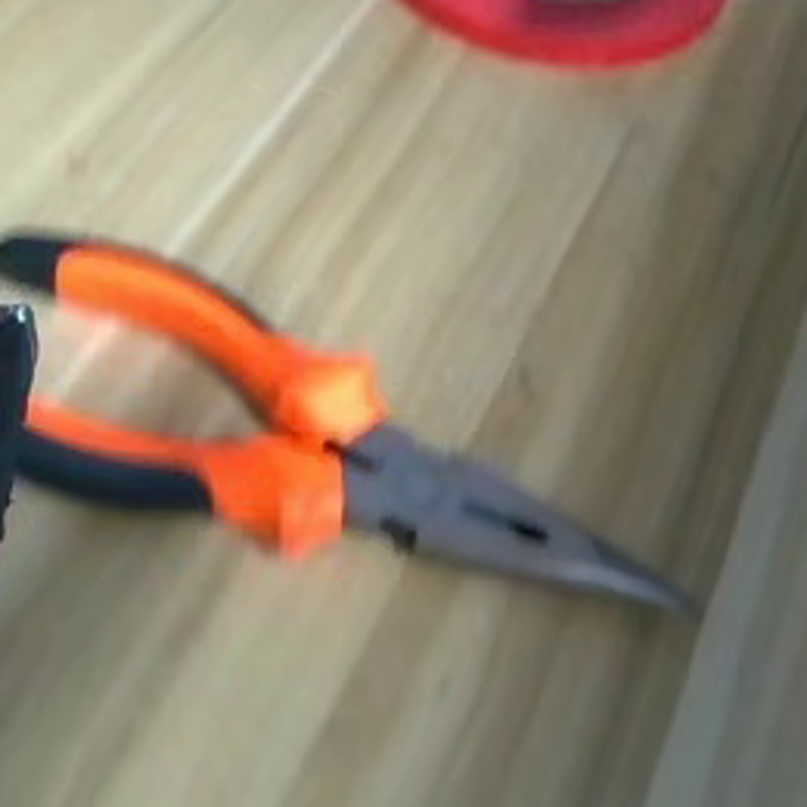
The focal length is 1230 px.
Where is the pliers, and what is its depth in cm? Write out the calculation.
Position in the image: (330, 467)
Edge pixels: (312, 552), (365, 357)
Apparent span = √((365 - 312)² + (552 - 357)²) = 202 px
True span ≈ 4.1 cm
Distance = focal length × true span / apparent span = 1230 × 4.1 / 202 = 25.0 cm
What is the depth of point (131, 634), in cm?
22.9
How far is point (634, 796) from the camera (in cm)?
22.1
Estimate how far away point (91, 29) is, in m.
0.326
